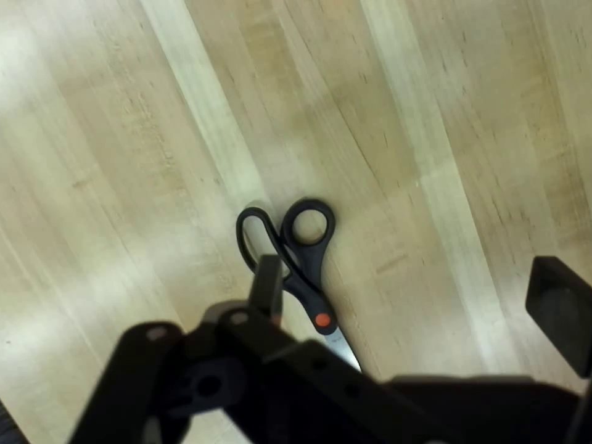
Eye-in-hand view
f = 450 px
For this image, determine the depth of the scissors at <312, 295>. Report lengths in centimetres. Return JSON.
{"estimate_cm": 34.3}
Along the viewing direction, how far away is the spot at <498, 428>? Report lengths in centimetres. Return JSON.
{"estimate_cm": 8.0}
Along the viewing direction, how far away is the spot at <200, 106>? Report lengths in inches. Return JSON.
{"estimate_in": 12.8}
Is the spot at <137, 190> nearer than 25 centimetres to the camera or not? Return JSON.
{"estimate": false}
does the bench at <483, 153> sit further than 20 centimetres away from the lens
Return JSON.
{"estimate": true}
